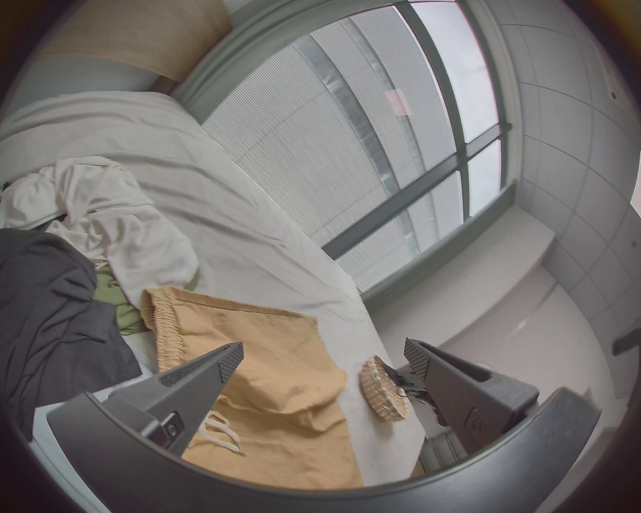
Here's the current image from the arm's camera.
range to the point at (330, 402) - 12.6 inches
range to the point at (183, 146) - 17.1 inches
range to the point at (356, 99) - 34.5 inches
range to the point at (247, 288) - 15.1 inches
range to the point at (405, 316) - 74.9 inches
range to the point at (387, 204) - 56.4 inches
